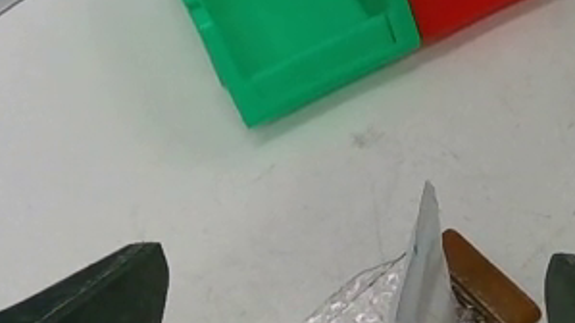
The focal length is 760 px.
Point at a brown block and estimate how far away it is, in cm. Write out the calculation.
Location: (491, 287)
Opposite edges: (466, 305), (499, 268)
Apparent span = √((499 - 466)² + (305 - 268)²) = 50 px
Physical span ≈ 2.3 cm
Distance from the camera = focal length · physical span / apparent span = 760 · 2.3 / 50 = 35.0 cm
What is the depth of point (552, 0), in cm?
51.1
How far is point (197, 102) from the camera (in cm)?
49.3
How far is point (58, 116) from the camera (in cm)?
49.5
